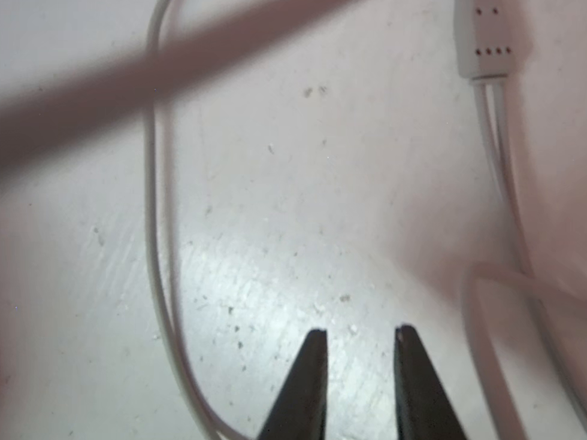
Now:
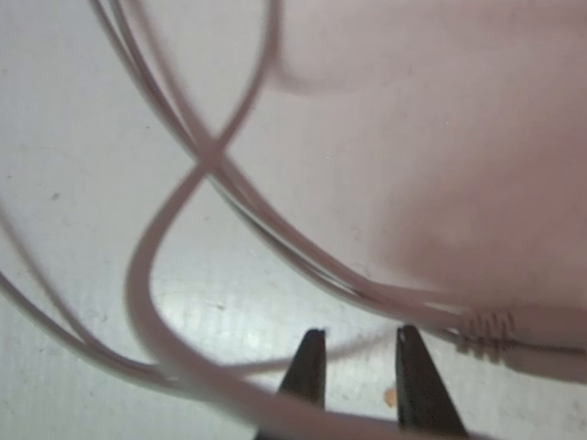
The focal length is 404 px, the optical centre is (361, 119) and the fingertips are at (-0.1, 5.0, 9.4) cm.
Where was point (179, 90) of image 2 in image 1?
[541, 250]
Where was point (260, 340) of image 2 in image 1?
out of view
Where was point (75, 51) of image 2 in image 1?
[421, 157]
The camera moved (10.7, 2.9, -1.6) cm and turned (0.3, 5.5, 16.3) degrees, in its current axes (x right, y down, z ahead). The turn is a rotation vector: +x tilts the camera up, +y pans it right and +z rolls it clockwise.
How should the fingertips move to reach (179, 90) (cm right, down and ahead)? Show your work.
Same point in image 1: (541, 250)
Lens distortion: small
With the camera's turn undone = (541, 250) rotated by (-0.3, -5.5, -16.3) degrees = (525, 199)
Parallax in x = 525 − 179 = 346 px
Pixels from centre = 525 − 361 = 164 px
Depth = (focal length × move right − pixels from centre × move ahead) / parallax = (404 × 10.7 − 164 × (-1.6)) / 346 = (4322.8 − (-262.4)) / 346 = 4585.2 / 346 = 13.3 cm
Right of the camera = (x − centre x) × depth / focal length = (179 − 361) × 13.3 / 404 = -6.0 cm
Down from the camera = (y − centre y) × depth / focal length = (90 − 119) × 13.3 / 404 = -1.0 cm
Offset = (right, down, depth) − fingertips = (-6.0, -1.0, 13.3) − (-0.1, 5.0, 9.4) = (-5.9, -6.0, 3.9) cm
Between the fingers? no
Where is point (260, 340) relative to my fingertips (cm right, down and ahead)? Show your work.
Same point in image 1: out of view, so can't triangulate
Depth by eye ≈ 13.0 cm
Right of the camera ≈ -3.2 cm
Down from the camera ≈ 6.7 cm
Offset = (right, down, depth) − fingertips = (-3.2, 6.7, 13.0) − (-0.1, 5.0, 9.4) = (-3.1, 1.7, 3.6) cm
Between the fingers? no
